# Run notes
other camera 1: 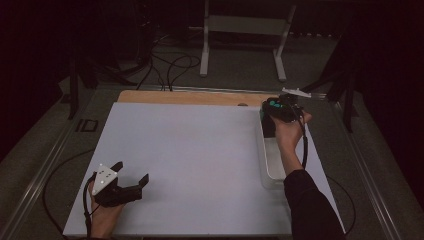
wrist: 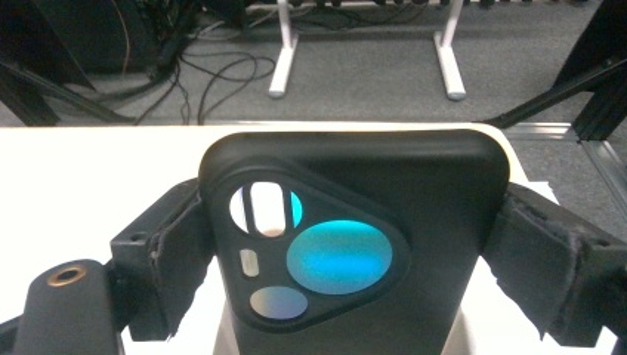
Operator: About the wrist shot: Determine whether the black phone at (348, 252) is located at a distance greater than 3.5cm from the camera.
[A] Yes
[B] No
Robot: A
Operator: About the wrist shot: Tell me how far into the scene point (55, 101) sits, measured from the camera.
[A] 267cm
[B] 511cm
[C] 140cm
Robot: C
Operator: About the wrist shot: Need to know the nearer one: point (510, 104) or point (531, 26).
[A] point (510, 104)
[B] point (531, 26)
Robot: A
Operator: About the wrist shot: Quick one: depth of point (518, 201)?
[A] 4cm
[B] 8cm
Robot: B
